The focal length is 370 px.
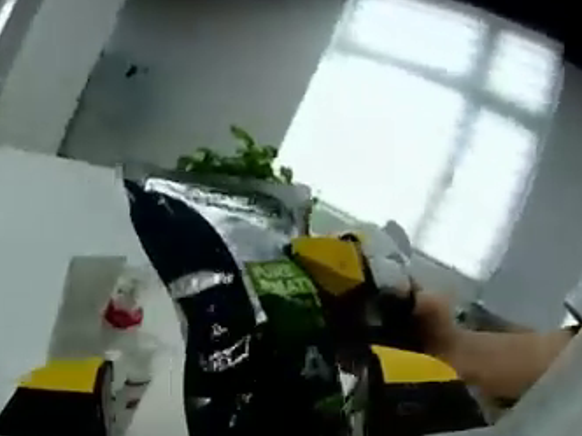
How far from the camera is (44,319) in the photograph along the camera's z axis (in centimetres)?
39.4

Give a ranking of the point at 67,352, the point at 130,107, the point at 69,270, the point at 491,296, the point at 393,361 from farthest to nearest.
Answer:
the point at 130,107 → the point at 491,296 → the point at 67,352 → the point at 69,270 → the point at 393,361

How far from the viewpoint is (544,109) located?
2.086 meters

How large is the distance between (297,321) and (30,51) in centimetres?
296.2

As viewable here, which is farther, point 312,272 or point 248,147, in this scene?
point 248,147

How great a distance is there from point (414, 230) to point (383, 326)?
7.581ft

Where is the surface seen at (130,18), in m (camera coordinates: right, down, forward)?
(-1.645, -2.106, 3.231)

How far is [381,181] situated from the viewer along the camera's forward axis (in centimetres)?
249.3

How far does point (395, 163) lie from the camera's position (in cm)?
246.2

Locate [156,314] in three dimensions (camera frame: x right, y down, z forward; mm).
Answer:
(-218, 164, 575)

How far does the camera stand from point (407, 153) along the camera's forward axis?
2.434m

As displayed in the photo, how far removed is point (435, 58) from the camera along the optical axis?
7.762 ft

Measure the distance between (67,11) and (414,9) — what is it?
2.689 m

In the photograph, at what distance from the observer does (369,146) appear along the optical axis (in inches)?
99.45

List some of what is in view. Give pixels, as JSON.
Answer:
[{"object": "potted plant", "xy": [232, 158]}]

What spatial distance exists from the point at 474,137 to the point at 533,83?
65.6 centimetres

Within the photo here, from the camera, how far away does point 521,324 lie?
207.1 cm
